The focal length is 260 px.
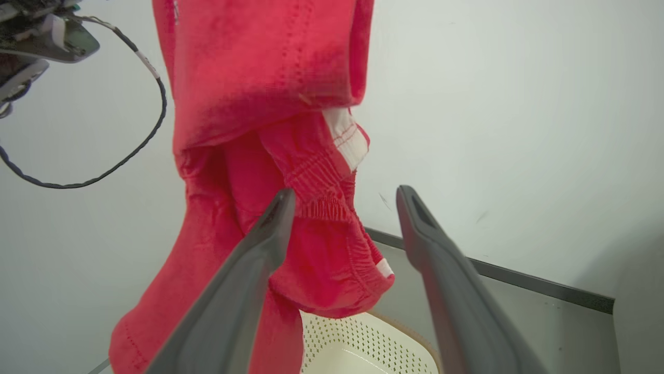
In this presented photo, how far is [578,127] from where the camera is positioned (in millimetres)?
403

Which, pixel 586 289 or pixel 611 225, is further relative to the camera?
pixel 586 289

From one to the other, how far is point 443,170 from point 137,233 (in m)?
0.72

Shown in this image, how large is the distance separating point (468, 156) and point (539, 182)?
130mm

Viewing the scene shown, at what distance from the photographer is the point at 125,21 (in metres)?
0.51

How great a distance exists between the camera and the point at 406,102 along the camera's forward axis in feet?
1.85

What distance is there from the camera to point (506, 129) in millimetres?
470

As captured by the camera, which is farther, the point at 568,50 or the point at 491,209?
the point at 491,209

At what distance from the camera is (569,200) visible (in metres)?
0.45

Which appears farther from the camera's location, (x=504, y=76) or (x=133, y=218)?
(x=133, y=218)

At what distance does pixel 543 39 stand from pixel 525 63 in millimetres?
39

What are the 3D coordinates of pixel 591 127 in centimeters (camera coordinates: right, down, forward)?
(41.1, -9.2, 39.2)

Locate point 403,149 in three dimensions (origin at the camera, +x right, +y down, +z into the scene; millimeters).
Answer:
(171, -86, 611)

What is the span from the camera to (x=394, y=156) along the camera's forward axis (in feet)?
2.06

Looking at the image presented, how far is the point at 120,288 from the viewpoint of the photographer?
582 millimetres

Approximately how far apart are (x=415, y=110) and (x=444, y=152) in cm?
11.0

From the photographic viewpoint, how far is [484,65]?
1.475ft
